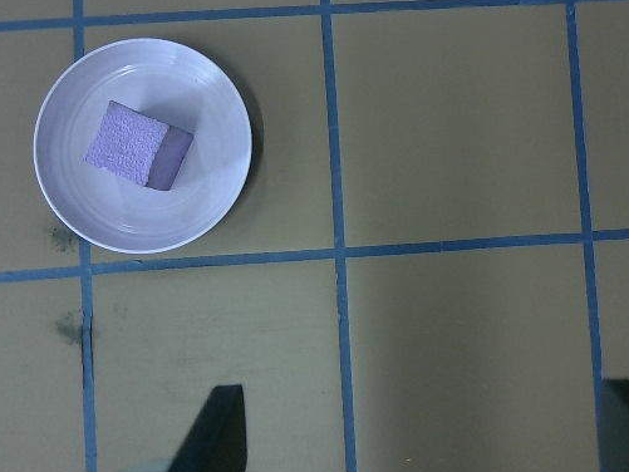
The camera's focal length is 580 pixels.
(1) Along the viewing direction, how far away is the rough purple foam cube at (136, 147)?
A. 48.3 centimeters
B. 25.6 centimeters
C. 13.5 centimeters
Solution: A. 48.3 centimeters
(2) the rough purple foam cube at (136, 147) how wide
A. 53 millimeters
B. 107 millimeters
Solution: A. 53 millimeters
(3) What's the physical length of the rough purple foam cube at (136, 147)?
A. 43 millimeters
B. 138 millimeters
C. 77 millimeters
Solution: C. 77 millimeters
